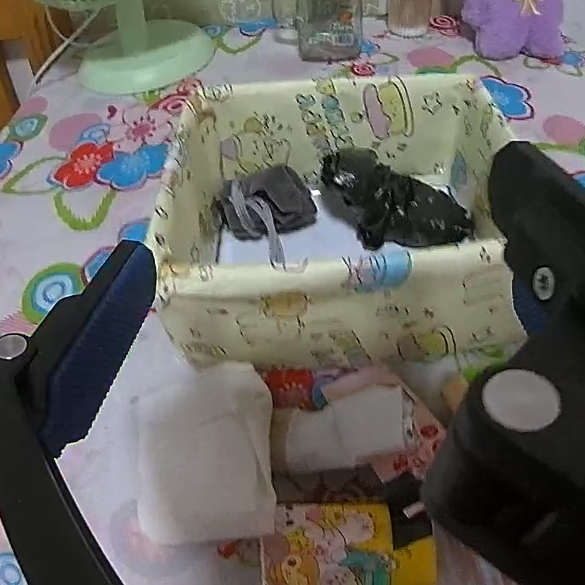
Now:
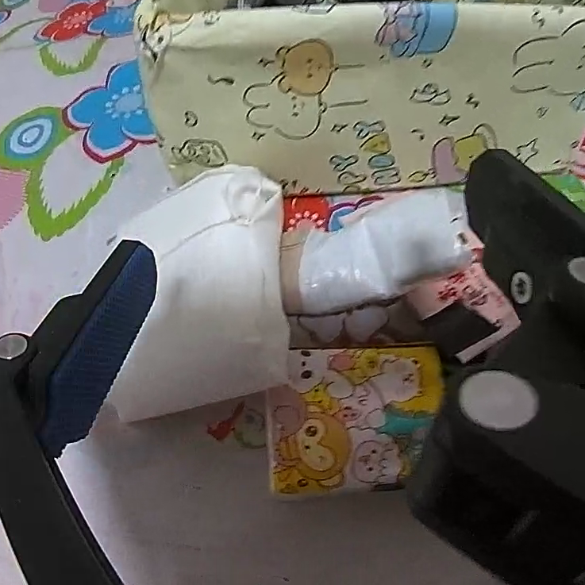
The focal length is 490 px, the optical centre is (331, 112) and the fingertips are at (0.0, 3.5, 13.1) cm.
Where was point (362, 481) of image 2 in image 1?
out of view
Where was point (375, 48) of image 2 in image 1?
[342, 289]
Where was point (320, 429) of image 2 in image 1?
[298, 561]
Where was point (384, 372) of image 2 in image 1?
[347, 522]
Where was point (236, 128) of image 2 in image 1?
[231, 338]
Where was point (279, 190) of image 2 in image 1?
[268, 388]
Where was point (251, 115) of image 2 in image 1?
[243, 331]
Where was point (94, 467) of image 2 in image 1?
[132, 574]
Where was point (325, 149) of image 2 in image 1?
[306, 347]
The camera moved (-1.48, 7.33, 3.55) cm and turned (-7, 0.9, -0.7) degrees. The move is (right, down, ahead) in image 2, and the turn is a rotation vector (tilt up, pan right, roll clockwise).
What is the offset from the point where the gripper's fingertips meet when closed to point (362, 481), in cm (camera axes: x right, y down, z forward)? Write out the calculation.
In image 1: out of view, so can't triangulate
Depth by eye ≈ 11.1 cm
Right of the camera ≈ 0.9 cm
Down from the camera ≈ 10.6 cm
Offset = (right, down, depth) - fingertips = (0.9, 10.6, 11.1) - (0.0, 3.5, 13.1) = (0.9, 7.1, -2.0) cm
Between the fingers? no
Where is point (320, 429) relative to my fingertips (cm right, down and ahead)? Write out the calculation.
In image 1: (298, 561)
Lens distortion: too large to triangulate
Depth by eye ≈ 12.3 cm
Right of the camera ≈ -0.3 cm
Down from the camera ≈ 9.4 cm
Offset = (right, down, depth) - fingertips = (-0.3, 9.4, 12.3) - (0.0, 3.5, 13.1) = (-0.3, 5.9, -0.8) cm
Between the fingers? no
